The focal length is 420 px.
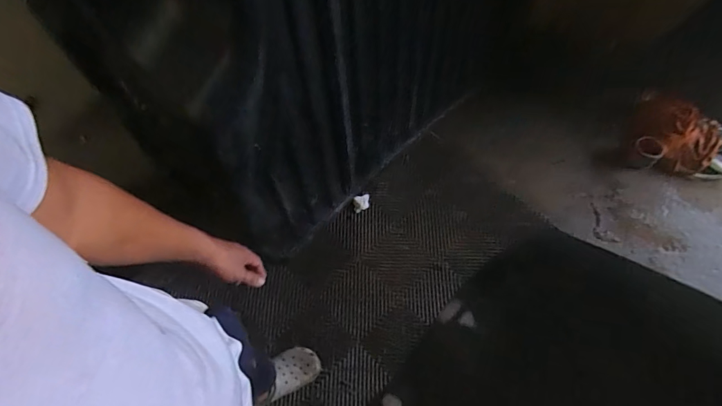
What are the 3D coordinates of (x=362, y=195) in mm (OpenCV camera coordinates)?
(6, -30, 1593)

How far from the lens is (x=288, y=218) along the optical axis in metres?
1.32

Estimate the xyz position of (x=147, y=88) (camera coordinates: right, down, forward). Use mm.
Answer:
(-445, -240, 885)

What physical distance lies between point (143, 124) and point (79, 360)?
89.7 centimetres

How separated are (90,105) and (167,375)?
104.4 centimetres

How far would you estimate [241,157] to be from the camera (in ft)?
3.44

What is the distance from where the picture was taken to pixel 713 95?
5.340 ft

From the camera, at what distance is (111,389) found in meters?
0.27

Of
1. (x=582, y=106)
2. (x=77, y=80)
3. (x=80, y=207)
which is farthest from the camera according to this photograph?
(x=582, y=106)

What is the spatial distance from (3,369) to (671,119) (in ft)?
6.62

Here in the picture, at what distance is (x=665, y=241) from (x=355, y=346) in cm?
114.2

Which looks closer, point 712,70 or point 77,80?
point 77,80

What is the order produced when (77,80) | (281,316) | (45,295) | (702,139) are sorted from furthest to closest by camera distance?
(702,139), (281,316), (77,80), (45,295)

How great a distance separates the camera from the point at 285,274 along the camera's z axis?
1456 millimetres

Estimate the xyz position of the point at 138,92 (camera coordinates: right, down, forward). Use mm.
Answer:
(-474, -235, 905)

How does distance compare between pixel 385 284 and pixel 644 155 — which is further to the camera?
pixel 644 155

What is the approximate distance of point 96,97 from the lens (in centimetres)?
110.5

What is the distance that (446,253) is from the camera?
1481 millimetres

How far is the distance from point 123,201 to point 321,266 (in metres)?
1.03

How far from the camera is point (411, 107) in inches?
55.37

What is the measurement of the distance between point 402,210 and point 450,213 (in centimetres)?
19.1

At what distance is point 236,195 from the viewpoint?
47.45 inches

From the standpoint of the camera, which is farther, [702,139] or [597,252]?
[702,139]
